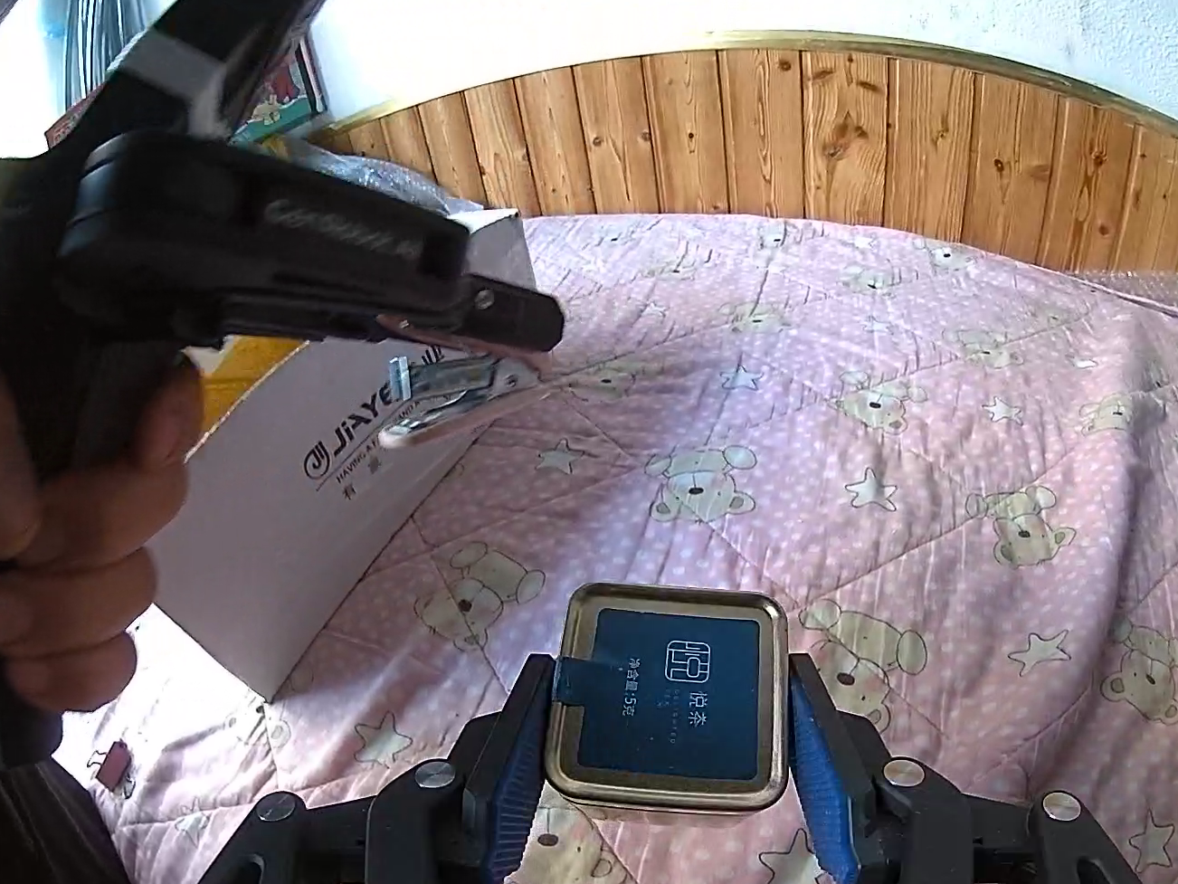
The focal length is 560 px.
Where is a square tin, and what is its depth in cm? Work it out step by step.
Location: (673, 698)
Edges: (553, 691), (787, 706)
Span in the image = √((787 − 553)² + (706 − 691)²) = 234 px
Actual span ≈ 4.6 cm
Depth = focal length × actual span ÷ span in the image = 560 × 4.6 ÷ 234 = 11.0 cm
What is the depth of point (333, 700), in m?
0.22
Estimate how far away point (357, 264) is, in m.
0.08
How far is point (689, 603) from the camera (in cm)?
11.6
